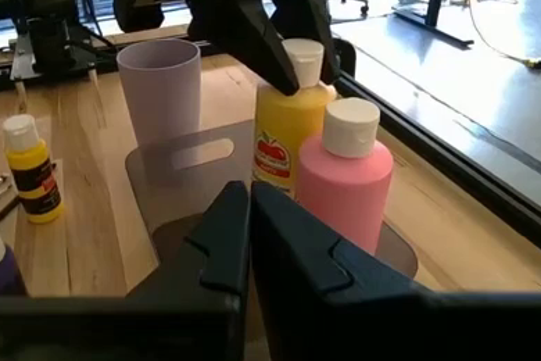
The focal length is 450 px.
### For a loop over y counting up from 0 in top-left-origin pixel coordinates, which is reached first, the small yellow bottle at pixel (31, 167) or the cup?
the cup

### If the picture were flipped upside down, would the small yellow bottle at pixel (31, 167) be below the cup?
no

### If this photo were mirrored left-to-right, would the tall yellow bottle at pixel (287, 114) then appear to the left of the cup?
yes

### Taking max over x of the image's centre point and the cup, which would be picked, the centre or the object?
the centre

### Which direction, right or left, is a sideways-moving arm going if it passes over the tall yellow bottle at pixel (287, 114) before the small yellow bottle at pixel (31, 167)?
left

